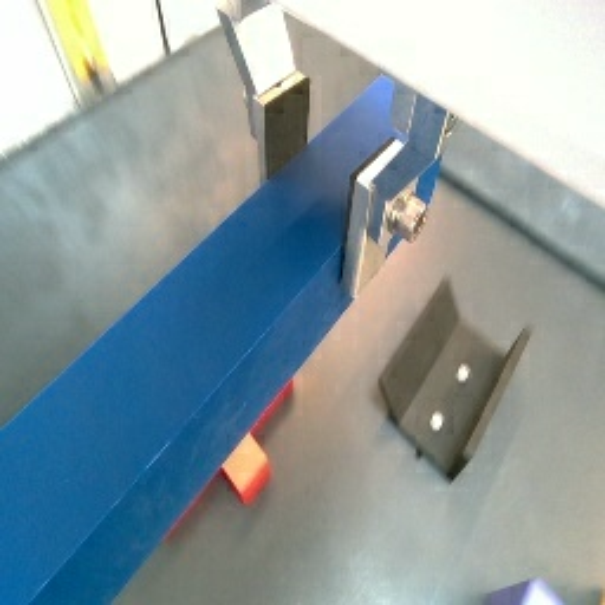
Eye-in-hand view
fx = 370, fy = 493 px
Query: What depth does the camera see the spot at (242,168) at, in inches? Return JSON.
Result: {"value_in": 15.7}
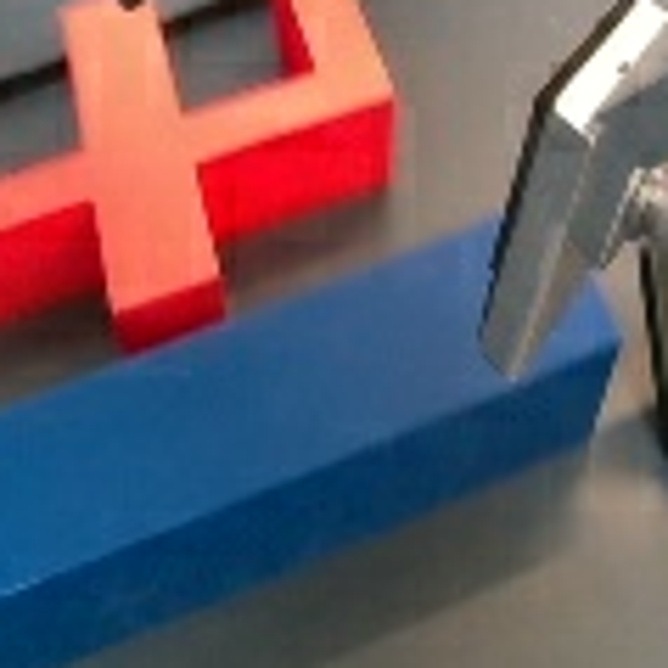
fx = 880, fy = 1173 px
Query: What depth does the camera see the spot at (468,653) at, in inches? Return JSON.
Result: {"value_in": 8.7}
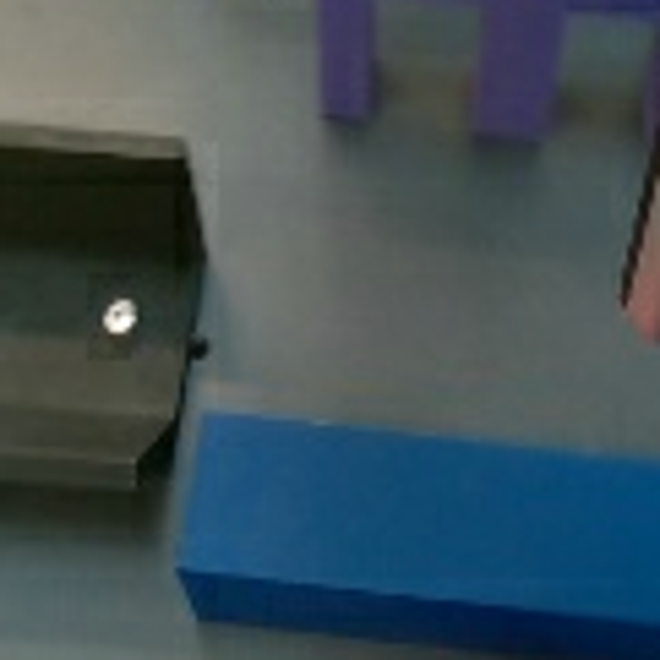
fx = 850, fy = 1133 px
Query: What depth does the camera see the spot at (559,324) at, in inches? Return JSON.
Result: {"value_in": 12.2}
